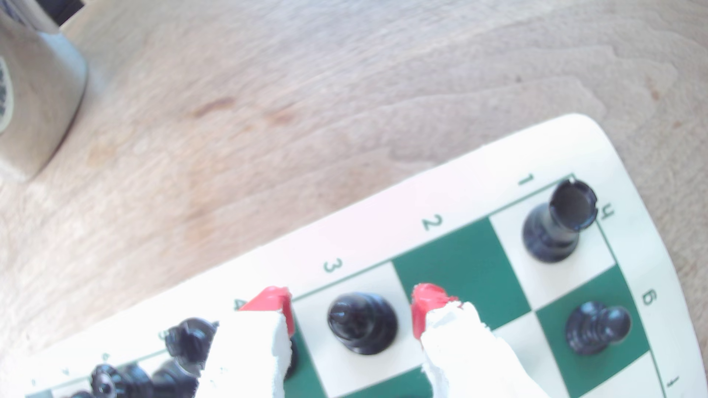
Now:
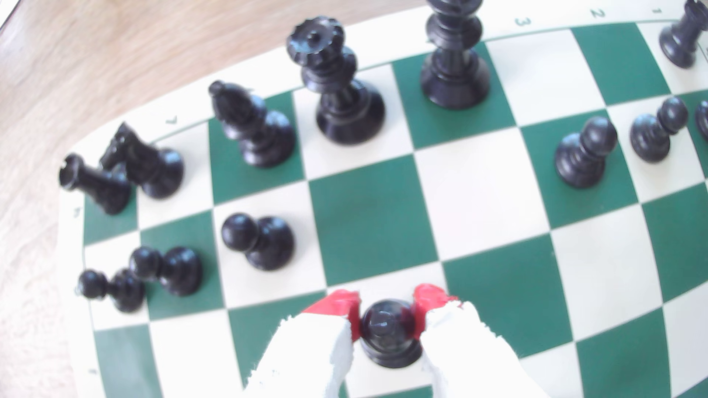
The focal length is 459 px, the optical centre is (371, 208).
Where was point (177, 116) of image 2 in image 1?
[68, 367]
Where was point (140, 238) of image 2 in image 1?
out of view
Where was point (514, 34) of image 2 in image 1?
[324, 284]
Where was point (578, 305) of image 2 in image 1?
out of view
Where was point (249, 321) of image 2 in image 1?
out of view
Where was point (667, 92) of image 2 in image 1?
[526, 309]
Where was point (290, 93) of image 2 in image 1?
[136, 362]
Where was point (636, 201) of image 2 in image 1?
out of view
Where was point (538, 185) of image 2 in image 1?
out of view
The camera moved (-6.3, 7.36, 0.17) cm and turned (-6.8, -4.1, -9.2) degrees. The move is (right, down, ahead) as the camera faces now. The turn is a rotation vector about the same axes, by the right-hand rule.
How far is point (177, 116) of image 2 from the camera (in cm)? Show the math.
In image 1: (68, 367)
Lens distortion: too large to triangulate
Depth ~ 17.3 cm
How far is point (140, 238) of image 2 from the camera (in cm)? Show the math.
In image 1: out of view, so can't triangulate
Depth ~ 16.2 cm
